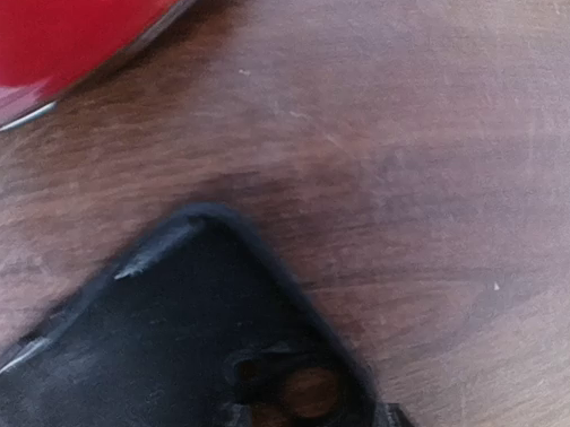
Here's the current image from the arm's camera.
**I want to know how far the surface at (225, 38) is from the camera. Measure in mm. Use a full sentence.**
The distance from the camera to the surface at (225, 38) is 103 millimeters.

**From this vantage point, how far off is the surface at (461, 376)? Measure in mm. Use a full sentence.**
The estimated depth of the surface at (461, 376) from the camera is 99 millimeters.

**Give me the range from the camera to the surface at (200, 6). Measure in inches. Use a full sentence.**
The surface at (200, 6) has a depth from the camera of 4.1 inches.

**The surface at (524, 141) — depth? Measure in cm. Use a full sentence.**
From the viewpoint of this photo, the surface at (524, 141) is 10.4 centimeters away.

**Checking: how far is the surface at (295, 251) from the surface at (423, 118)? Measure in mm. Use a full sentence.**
distance from the surface at (295, 251) to the surface at (423, 118) is roughly 53 millimeters

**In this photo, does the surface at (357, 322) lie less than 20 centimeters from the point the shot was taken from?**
Yes.

